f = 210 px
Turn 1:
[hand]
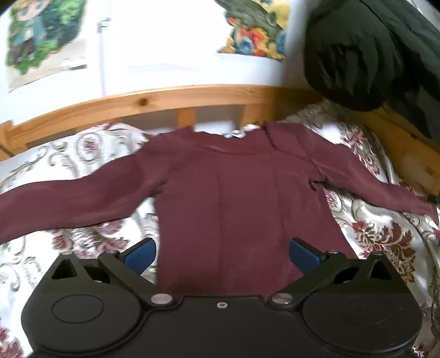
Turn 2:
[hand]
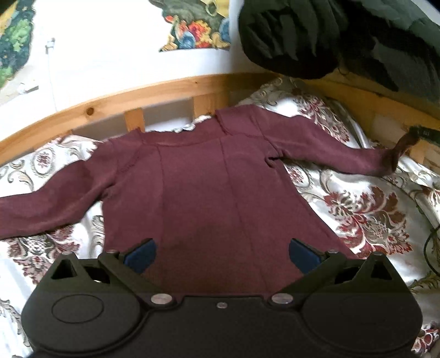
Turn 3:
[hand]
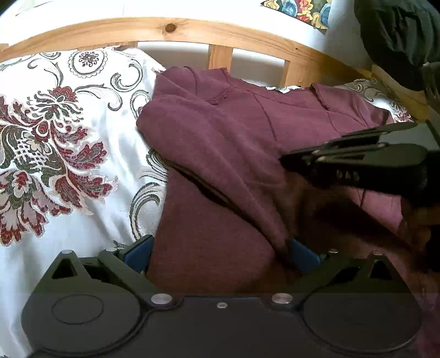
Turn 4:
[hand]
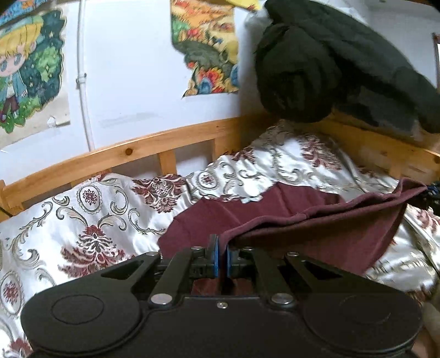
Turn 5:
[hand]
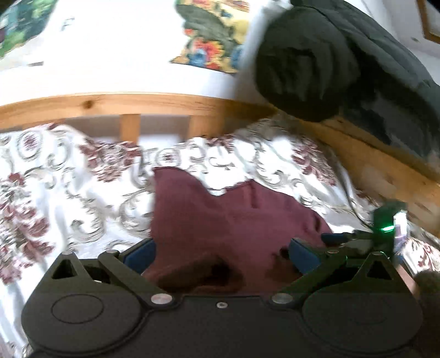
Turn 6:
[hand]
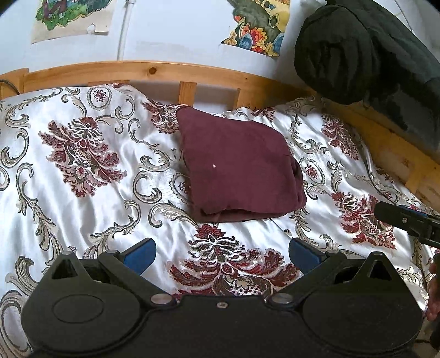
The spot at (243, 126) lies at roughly 47.4cm from the camera.
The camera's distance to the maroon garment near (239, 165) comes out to 40.6cm.
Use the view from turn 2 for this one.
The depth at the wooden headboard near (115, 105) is 45.8cm.
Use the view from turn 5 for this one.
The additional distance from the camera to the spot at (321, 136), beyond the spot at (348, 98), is 21.2cm.
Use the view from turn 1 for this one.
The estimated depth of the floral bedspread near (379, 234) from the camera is 36.2cm.
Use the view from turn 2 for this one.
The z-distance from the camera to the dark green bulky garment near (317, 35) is 33.3cm.
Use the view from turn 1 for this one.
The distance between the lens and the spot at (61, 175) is 30.8cm.
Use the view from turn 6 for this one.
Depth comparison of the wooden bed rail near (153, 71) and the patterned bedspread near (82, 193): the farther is the wooden bed rail.
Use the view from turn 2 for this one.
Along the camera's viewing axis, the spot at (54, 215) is 28.2cm out.
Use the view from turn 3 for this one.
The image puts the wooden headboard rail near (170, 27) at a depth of 29.4cm.
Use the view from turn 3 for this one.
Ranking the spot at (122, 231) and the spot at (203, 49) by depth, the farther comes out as the spot at (203, 49).
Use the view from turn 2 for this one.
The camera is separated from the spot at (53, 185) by 30.4cm.
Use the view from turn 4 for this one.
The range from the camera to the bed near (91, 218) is 38.3cm.
